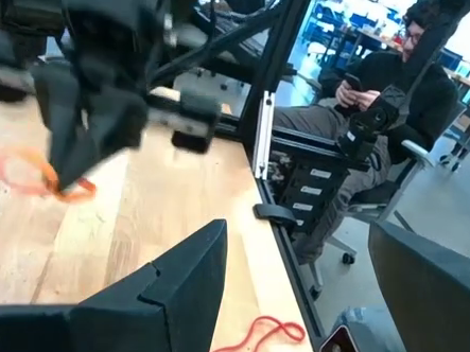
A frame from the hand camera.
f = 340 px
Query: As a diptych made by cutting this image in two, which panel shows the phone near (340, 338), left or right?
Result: Right.
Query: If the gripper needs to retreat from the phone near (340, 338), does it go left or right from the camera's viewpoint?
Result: Left.
